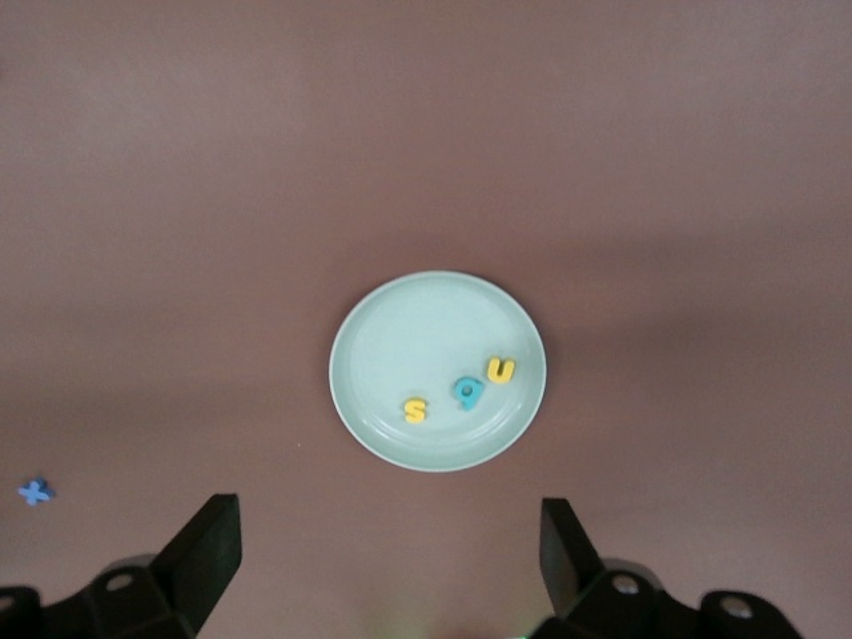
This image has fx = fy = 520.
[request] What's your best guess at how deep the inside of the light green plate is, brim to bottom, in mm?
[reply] 20 millimetres.
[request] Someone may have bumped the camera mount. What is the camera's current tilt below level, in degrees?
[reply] 72°.
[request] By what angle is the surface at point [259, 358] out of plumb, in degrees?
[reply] 90°.
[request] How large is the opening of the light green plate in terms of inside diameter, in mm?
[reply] 188 millimetres.
